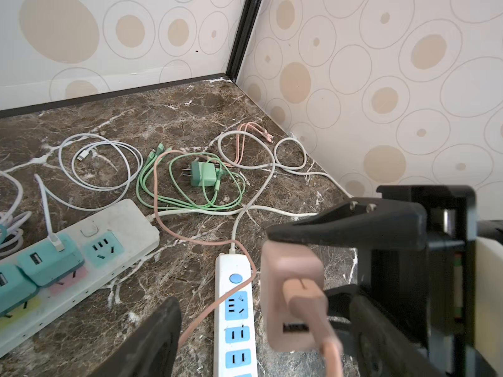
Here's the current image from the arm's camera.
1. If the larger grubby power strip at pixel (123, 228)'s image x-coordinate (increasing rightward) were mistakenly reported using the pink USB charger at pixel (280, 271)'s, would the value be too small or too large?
too large
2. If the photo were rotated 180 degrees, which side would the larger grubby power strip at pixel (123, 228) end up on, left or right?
right
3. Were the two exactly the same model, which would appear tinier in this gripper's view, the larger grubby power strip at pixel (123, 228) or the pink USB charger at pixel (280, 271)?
the larger grubby power strip
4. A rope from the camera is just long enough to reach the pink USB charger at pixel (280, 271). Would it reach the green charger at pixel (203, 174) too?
no
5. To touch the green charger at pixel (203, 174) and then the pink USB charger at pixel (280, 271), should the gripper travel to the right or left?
right
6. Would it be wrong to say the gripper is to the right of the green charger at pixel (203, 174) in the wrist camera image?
no
